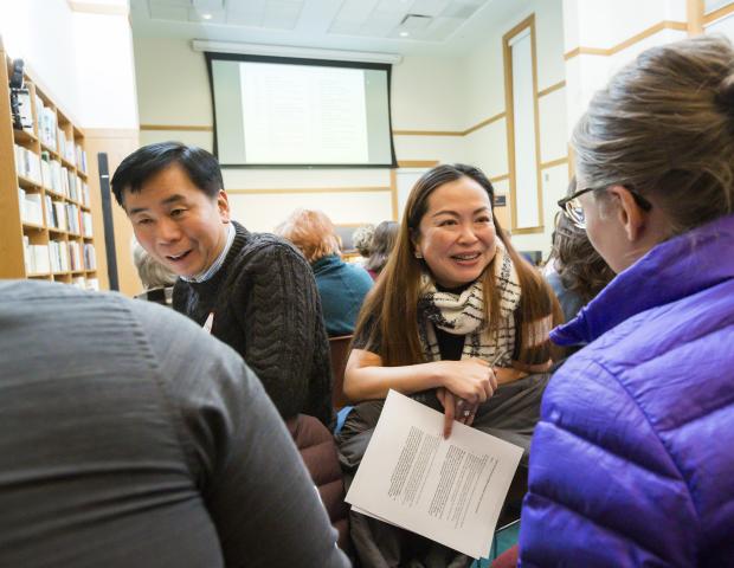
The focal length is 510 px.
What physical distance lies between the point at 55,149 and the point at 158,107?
411 cm

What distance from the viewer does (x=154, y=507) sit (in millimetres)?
378

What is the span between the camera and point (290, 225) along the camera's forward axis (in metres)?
2.38

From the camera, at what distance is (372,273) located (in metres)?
3.22

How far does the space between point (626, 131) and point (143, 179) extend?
42.5 inches

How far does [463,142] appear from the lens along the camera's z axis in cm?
944

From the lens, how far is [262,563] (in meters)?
0.47

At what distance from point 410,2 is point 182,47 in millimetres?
3494

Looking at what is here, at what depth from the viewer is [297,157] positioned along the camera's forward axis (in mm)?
8320

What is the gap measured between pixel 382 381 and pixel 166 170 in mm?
747

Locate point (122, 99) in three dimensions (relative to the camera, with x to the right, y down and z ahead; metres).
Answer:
(-2.57, -1.93, 5.39)

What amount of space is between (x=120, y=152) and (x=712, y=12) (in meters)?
6.04

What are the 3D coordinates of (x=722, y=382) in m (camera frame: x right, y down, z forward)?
(0.35, 0.10, 0.51)

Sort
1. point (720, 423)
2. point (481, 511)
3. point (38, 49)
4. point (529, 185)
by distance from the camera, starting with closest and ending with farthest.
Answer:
1. point (720, 423)
2. point (481, 511)
3. point (38, 49)
4. point (529, 185)

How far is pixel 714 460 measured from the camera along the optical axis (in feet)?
1.57

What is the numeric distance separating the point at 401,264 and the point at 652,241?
0.73m

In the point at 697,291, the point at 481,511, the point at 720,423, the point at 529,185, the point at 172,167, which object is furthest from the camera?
the point at 529,185

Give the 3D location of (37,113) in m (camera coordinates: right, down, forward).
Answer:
(-2.38, -1.23, 3.71)

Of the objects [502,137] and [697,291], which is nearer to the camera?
[697,291]

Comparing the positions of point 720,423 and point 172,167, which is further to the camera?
point 172,167

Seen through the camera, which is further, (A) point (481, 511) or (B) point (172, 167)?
(B) point (172, 167)

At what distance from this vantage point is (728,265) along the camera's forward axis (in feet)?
1.92

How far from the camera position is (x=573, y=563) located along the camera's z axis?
21.7 inches
